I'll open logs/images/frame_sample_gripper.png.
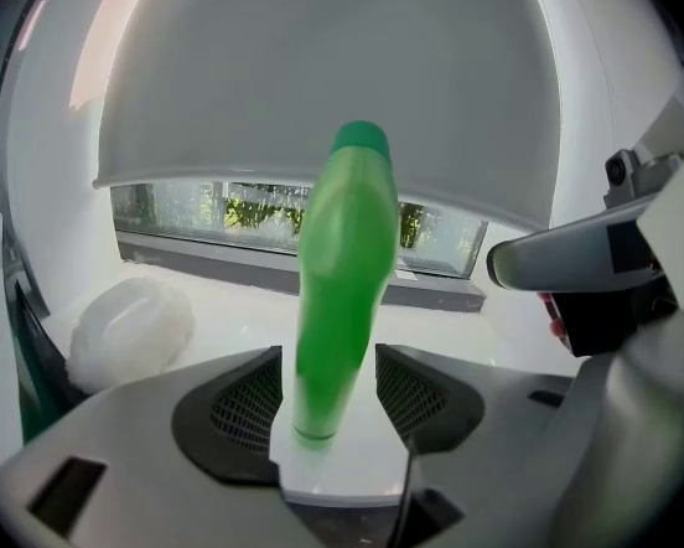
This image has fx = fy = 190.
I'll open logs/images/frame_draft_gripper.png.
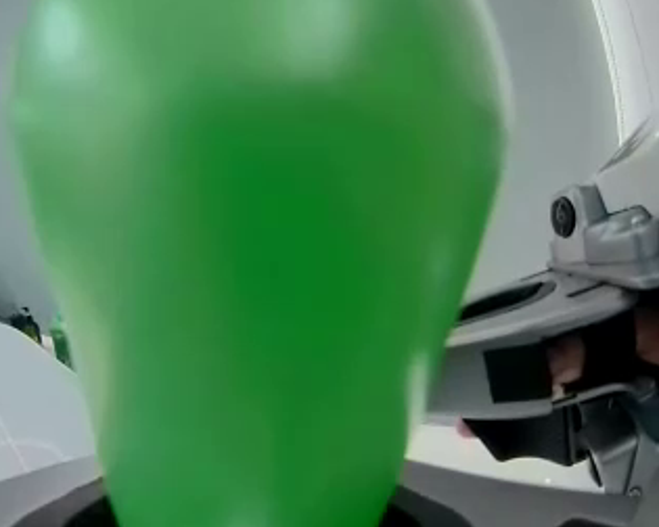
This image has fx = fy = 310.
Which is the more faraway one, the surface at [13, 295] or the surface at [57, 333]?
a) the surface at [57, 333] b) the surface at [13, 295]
b
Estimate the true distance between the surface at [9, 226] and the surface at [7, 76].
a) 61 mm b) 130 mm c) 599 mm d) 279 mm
c
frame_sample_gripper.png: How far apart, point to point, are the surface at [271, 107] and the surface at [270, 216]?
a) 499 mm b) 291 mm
b
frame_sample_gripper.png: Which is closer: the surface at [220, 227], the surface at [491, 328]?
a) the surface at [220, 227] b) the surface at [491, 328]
b
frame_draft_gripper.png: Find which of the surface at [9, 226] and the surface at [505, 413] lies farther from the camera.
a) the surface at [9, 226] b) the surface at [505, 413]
a
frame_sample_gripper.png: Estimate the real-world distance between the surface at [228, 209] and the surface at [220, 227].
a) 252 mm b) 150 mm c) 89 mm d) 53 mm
d
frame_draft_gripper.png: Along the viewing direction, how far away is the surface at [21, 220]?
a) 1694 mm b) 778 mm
b
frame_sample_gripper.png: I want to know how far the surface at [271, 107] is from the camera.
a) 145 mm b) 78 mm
a
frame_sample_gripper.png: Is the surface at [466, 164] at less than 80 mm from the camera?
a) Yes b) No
b
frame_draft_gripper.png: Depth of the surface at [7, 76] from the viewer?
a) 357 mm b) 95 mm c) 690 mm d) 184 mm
c
